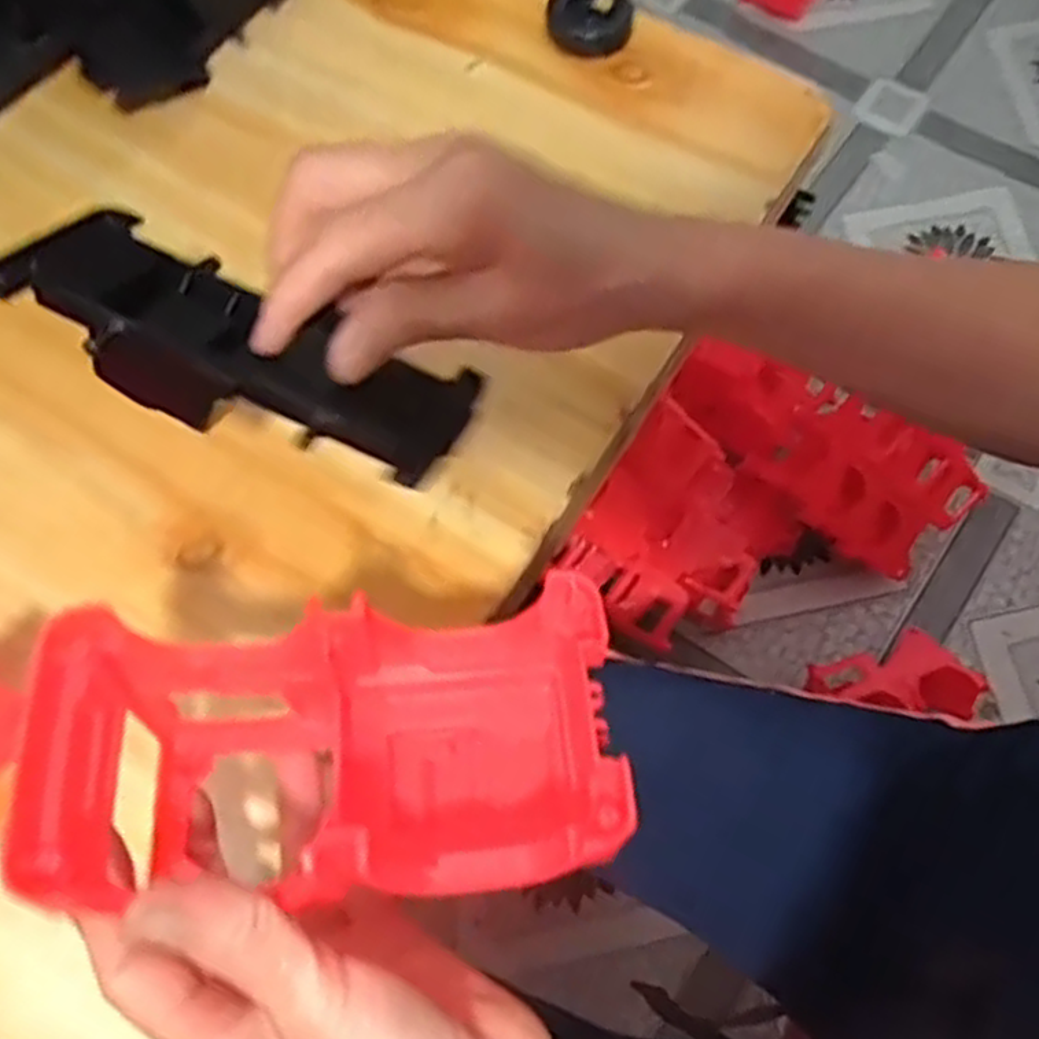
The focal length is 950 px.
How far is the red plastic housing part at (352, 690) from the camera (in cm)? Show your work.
Endpoints: (7, 817), (630, 765)
Physical span ≈ 18.5 cm
Span in pixels = √((630 - 7)² + (817 - 765)²) = 625 px
Depth = focal length · physical span / span in pixels = 950 · 18.5 / 625 = 28.1 cm
